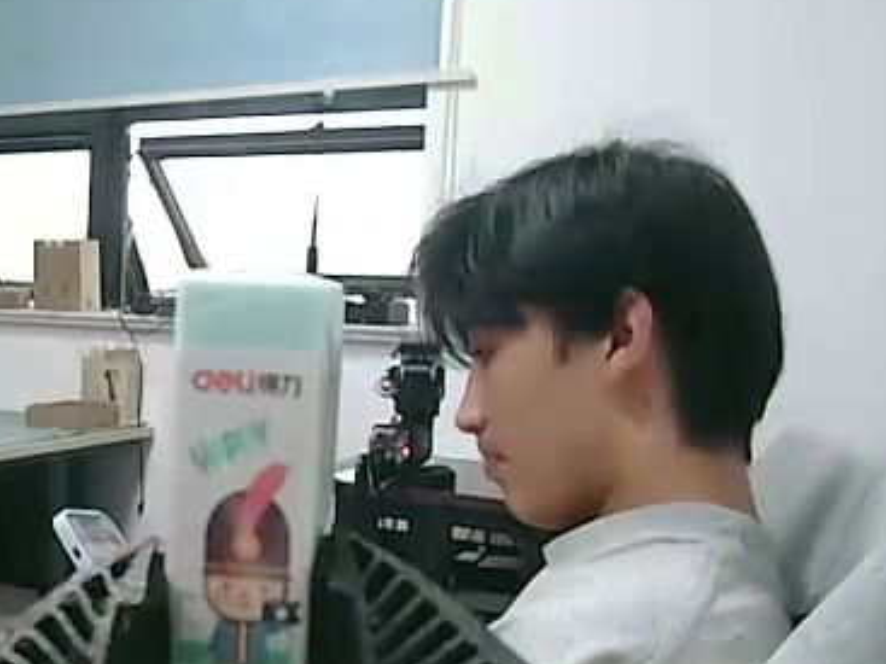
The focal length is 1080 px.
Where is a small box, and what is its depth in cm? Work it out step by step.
Pixel: (68, 286)
Opposite edges: (67, 240), (67, 310)
Apparent span = 310 − 240 = 70 px
Physical span ≈ 17.2 cm
Distance from the camera = focal length × physical span / apparent span = 1080 × 17.2 / 70 = 265.4 cm
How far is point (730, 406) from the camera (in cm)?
65.5
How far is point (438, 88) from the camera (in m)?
2.147
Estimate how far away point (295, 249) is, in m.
2.391
